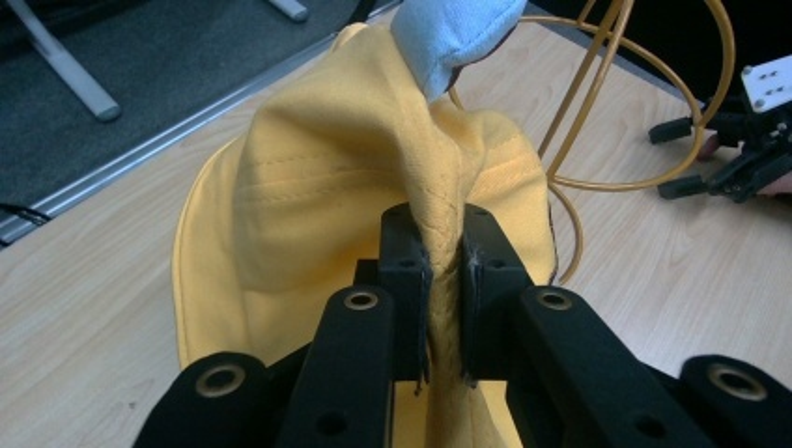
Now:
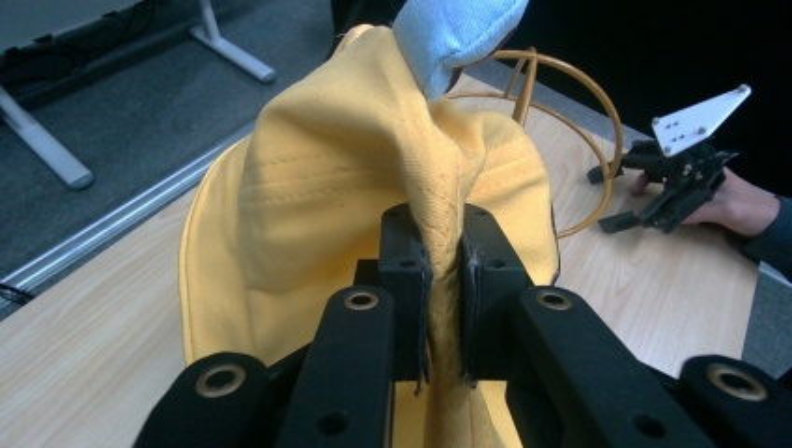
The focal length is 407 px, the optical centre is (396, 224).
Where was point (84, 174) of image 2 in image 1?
[112, 106]
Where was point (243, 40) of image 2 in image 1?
out of view
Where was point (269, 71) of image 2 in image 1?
[301, 9]
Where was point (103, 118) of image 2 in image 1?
[131, 50]
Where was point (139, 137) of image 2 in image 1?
[166, 71]
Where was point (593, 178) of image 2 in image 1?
[656, 135]
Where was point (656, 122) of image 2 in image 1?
[747, 71]
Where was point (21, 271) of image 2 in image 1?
[50, 199]
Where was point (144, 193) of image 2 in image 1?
[170, 129]
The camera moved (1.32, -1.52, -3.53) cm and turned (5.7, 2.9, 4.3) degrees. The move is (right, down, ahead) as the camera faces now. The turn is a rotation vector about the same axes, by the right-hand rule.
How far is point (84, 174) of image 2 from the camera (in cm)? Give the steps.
Match in image 1: (112, 106)
Lens distortion: small
Corrected for the turn = (112, 106) rotated by (-5.7, -2.9, -4.3) degrees = (80, 168)
Parallax in y = 168 - 174 = -6 px, too small to triangulate
Estimated depth ≈ 124.1 cm
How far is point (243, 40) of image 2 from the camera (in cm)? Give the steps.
Match in image 1: out of view, so can't triangulate
Estimated depth ≈ 179.6 cm
